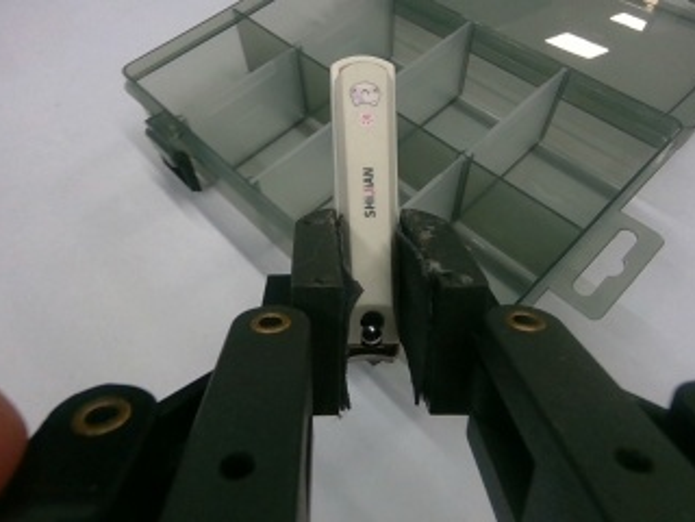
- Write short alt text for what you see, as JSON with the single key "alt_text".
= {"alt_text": "A black gripper holds a white nail clipper in front of a clear grey compartment box on a white surface."}
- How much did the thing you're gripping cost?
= I can't tell from the photo.
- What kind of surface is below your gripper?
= A plain white surface.
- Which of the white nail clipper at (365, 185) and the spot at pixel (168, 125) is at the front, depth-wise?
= white nail clipper at (365, 185)
